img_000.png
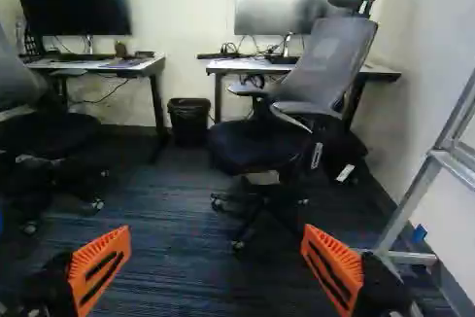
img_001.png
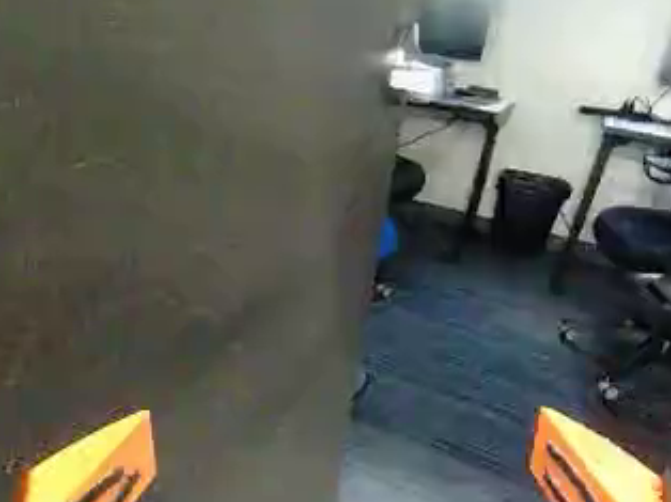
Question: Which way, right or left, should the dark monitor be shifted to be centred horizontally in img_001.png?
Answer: left

